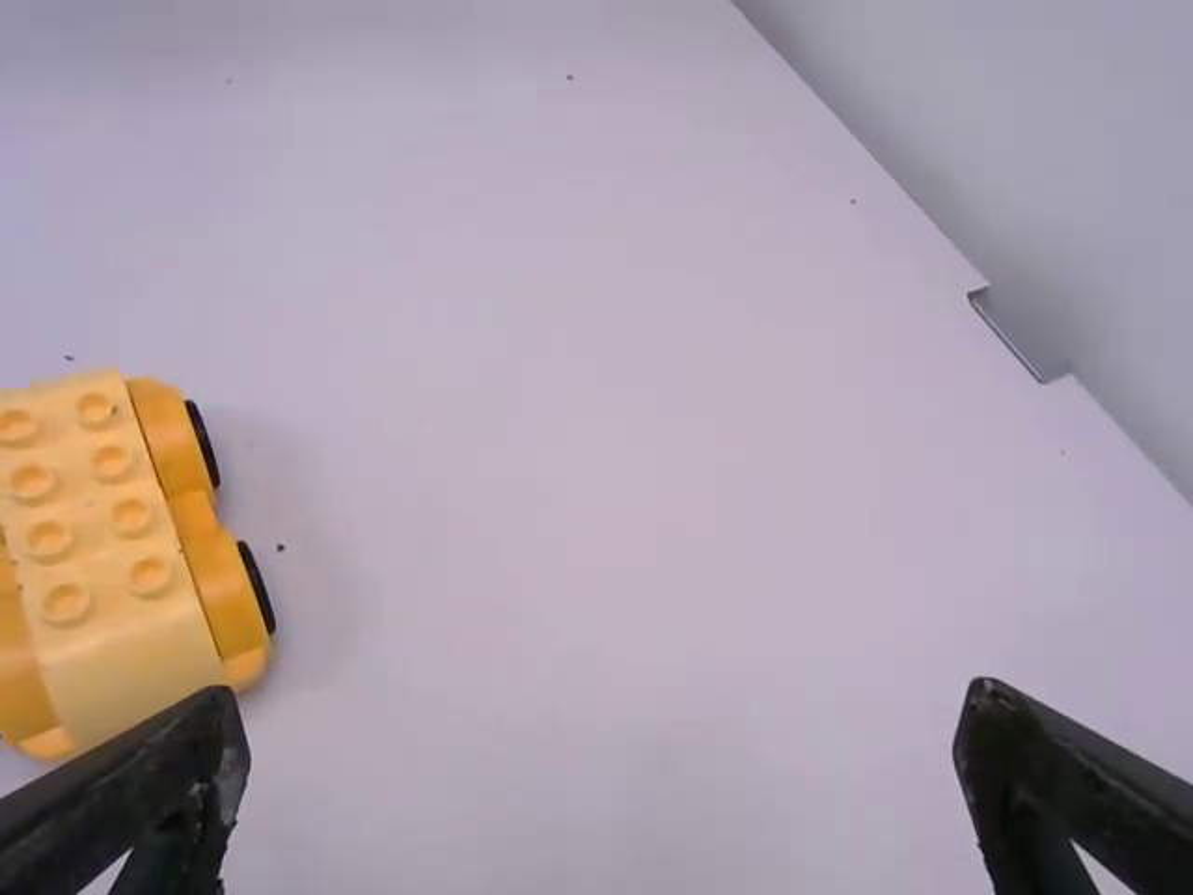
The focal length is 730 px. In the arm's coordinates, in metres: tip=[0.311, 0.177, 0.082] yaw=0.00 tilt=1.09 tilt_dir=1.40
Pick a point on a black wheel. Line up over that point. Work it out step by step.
Black wheel: pixel (246, 554)
Spot straight below the gripper: (461, 842)
Offset right in the picture ≈ -0.066 m
Offset up in the picture ≈ 0.062 m
Picture right, in the arm's axes = (cos(yaw), sin(yaw)) = (cos(0.00), sin(0.00)) = (1.000, 0.000)
Picture up, in the arm's axes = (-sin(yaw), cos(yaw)) = (0.000, 1.000)
Move = offset right · picture right + offset up · picture up = -0.066 · (1.000, 0.000) + 0.062 · (0.000, 1.000) = (-0.066, 0.062) m
New position = tip + move = (0.311, 0.177) + (-0.066, 0.062) = (0.245, 0.239) m
Length of the move = √((-0.066)² + 0.062²) = 0.091 m
Already lined up (within 0.02 m)? 0.091 ≥ 0.02, so no
